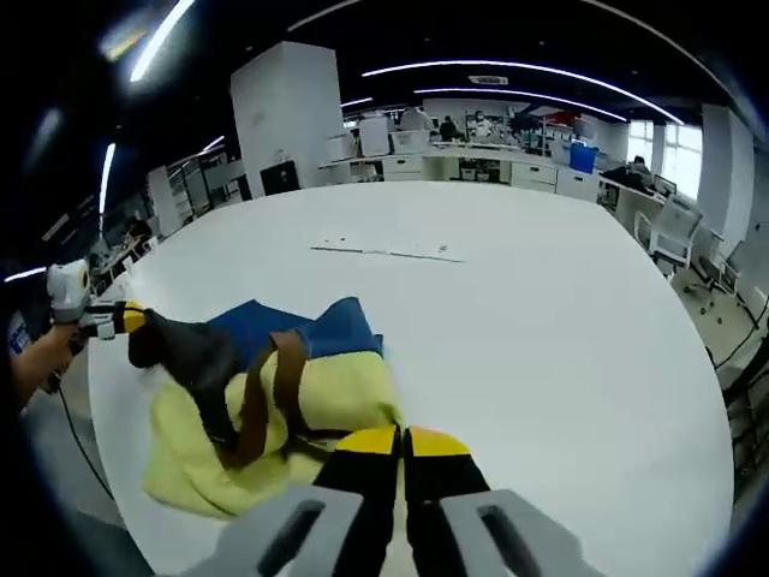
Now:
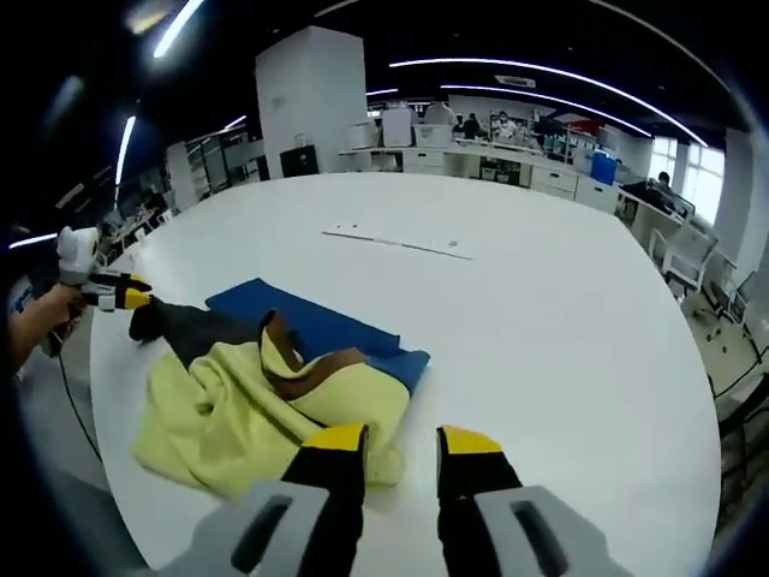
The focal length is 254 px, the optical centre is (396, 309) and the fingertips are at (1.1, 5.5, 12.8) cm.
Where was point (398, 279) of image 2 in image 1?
[390, 288]
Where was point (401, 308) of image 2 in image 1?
[397, 316]
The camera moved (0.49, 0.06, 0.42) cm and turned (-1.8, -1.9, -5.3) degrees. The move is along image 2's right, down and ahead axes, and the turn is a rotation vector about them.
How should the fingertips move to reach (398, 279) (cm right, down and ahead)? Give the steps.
Match in image 1: (390, 288)
Lens distortion: small
With the camera's turn undone = (390, 288) rotated by (1.8, 1.9, 5.3) degrees = (401, 280)
Parallax in x = 401 - 398 = 3 px, too small to triangulate
Estimated depth ~ 33.8 cm
Right of the camera = (x - centre x) * depth / focal length = (398 - 396) * 33.8 / 254 = 0.3 cm
Down from the camera = (y - centre y) * depth / focal length = (279 - 309) * 33.8 / 254 = -4.0 cm
Offset = (right, down, depth) - fingertips = (0.3, -4.0, 33.8) - (1.1, 5.5, 12.8) = (-0.8, -9.5, 21.0) cm
Would the fingertips close on that exact spot? no
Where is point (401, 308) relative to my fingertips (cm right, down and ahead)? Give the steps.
Match in image 1: (397, 316)
Lens distortion: small
With the camera's turn undone = (397, 316) rotated by (1.8, 1.9, 5.3) degrees = (405, 308)
Parallax in x = 405 - 401 = 4 px, too small to triangulate
Estimated depth ~ 29.2 cm
Right of the camera = (x - centre x) * depth / focal length = (401 - 396) * 29.2 / 254 = 0.6 cm
Down from the camera = (y - centre y) * depth / focal length = (308 - 309) * 29.2 / 254 = -0.1 cm
Offset = (right, down, depth) - fingertips = (0.6, -0.1, 29.2) - (1.1, 5.5, 12.8) = (-0.5, -5.6, 16.4) cm
Would the fingertips close on that exact spot? no
